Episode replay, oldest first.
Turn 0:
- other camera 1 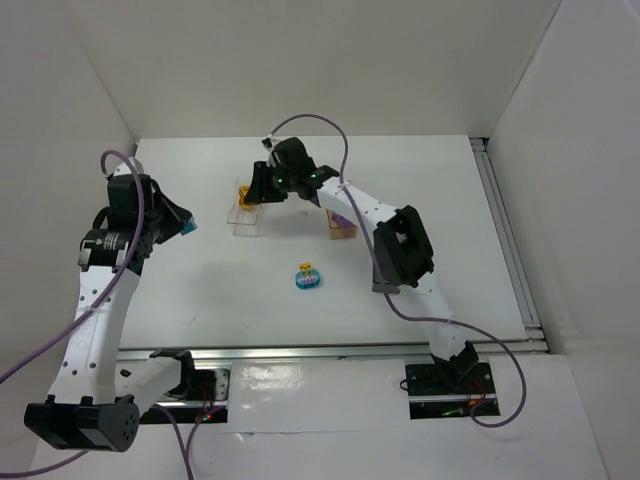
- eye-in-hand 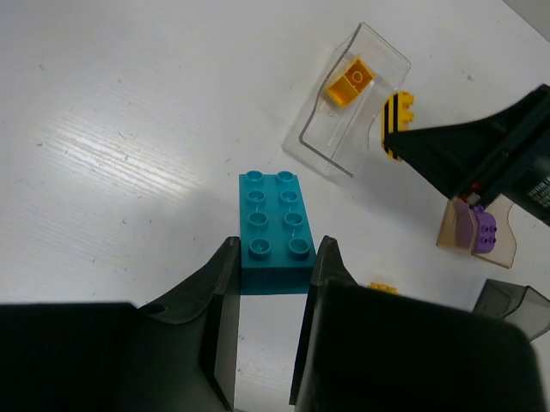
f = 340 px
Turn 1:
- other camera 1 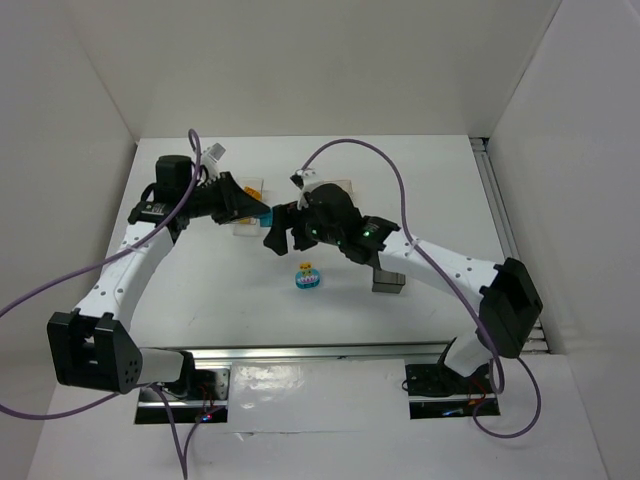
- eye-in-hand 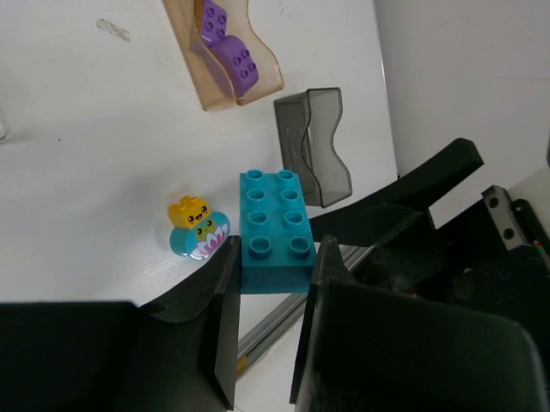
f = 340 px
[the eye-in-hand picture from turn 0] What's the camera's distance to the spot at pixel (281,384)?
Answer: ~42.3 cm.
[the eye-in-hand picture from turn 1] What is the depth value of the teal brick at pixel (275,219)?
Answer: ~15.2 cm.
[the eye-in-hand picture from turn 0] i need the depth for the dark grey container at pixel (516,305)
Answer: ~47.0 cm.
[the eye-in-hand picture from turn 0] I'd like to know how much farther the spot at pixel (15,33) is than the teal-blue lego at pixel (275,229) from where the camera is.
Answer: ~17.5 cm.
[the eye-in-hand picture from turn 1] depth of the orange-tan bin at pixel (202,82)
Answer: ~37.4 cm.
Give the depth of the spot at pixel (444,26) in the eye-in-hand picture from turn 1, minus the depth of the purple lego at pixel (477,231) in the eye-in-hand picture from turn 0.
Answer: 19.5 cm.
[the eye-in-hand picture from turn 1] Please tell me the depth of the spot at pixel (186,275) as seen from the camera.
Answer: ~38.4 cm.
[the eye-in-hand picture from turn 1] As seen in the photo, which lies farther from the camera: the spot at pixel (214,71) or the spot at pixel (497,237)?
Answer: The spot at pixel (214,71).
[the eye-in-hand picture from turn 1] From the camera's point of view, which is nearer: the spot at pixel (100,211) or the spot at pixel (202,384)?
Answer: The spot at pixel (202,384).
